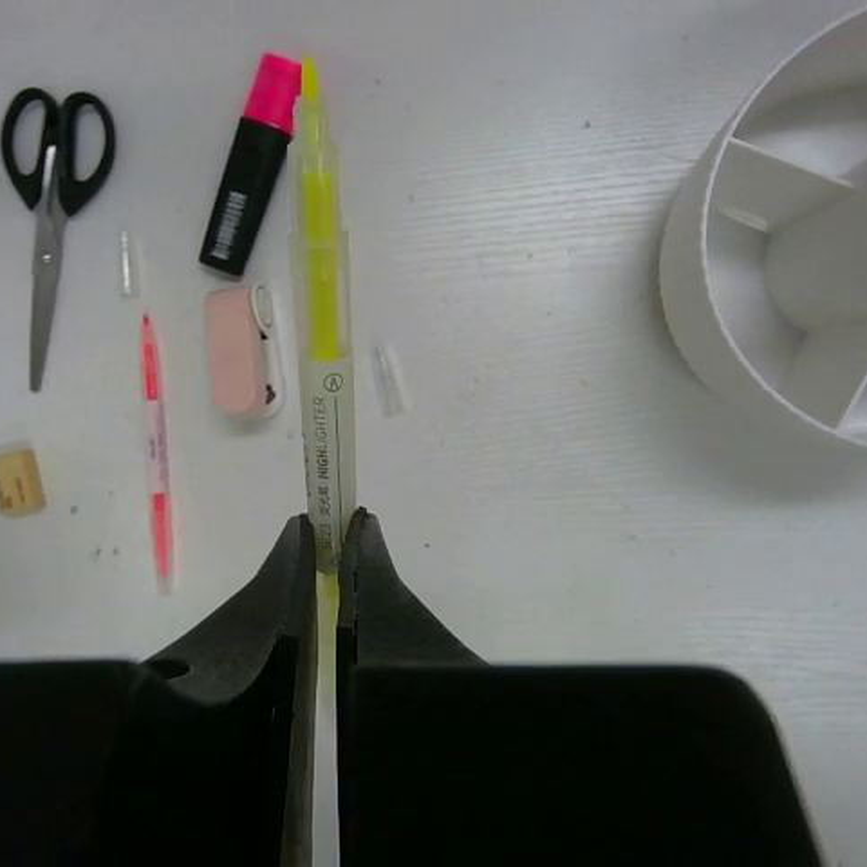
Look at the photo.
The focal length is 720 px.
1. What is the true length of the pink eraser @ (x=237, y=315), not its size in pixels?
The longest side of the pink eraser @ (x=237, y=315) is approximately 0.06m.
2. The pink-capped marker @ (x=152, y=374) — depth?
The camera is separated from the pink-capped marker @ (x=152, y=374) by 0.37m.
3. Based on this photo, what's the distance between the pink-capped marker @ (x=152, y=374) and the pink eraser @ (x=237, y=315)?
The segment joining the pink-capped marker @ (x=152, y=374) and the pink eraser @ (x=237, y=315) has a length of 0.07m.
